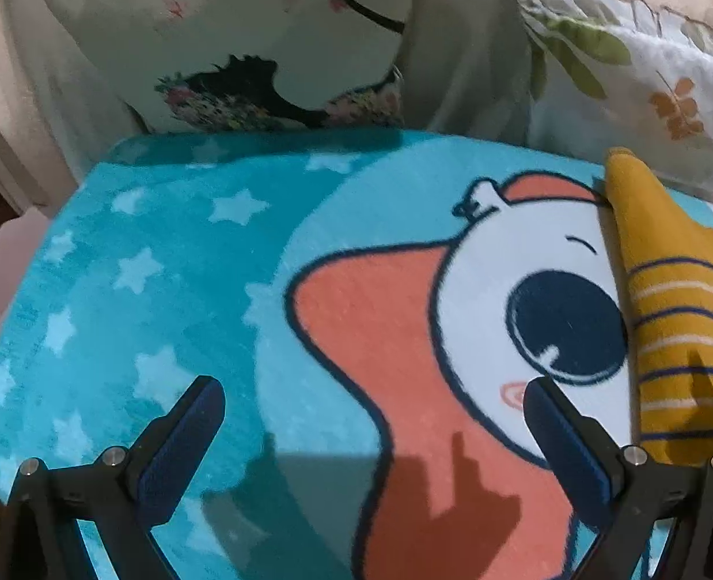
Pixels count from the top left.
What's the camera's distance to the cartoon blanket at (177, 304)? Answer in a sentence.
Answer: Looking through the camera, the cartoon blanket at (177, 304) is about 258 mm away.
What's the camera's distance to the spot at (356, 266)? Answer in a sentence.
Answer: Looking through the camera, the spot at (356, 266) is about 264 mm away.
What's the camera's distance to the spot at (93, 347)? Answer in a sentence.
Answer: Looking through the camera, the spot at (93, 347) is about 242 mm away.
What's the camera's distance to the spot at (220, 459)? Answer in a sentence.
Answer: Looking through the camera, the spot at (220, 459) is about 196 mm away.
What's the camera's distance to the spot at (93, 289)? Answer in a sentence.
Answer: Looking through the camera, the spot at (93, 289) is about 273 mm away.
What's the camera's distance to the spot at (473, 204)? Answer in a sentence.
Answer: Looking through the camera, the spot at (473, 204) is about 287 mm away.
